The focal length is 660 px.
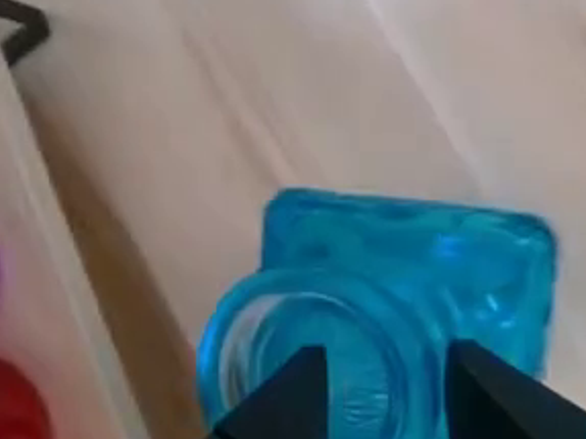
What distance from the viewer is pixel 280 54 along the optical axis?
0.256m

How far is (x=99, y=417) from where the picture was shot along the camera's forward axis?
240 millimetres

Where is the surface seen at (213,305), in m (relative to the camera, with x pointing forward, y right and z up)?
(0.273, -0.032, -0.035)

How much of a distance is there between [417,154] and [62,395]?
15.6cm

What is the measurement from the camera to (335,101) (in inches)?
9.73

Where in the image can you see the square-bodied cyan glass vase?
(376, 364)

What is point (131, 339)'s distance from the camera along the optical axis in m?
0.290

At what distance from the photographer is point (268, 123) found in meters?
0.259

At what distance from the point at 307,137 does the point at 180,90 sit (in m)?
0.060

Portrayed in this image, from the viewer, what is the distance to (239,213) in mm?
266

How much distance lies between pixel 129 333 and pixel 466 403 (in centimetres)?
22.6

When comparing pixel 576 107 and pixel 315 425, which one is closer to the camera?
pixel 315 425

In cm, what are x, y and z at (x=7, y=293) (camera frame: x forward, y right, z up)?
(25.2, -10.7, -2.8)

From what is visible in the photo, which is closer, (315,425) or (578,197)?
(315,425)

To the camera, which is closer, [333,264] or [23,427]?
[333,264]

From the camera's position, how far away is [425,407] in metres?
0.124

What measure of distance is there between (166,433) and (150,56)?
16.0 centimetres

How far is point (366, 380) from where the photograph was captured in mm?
126
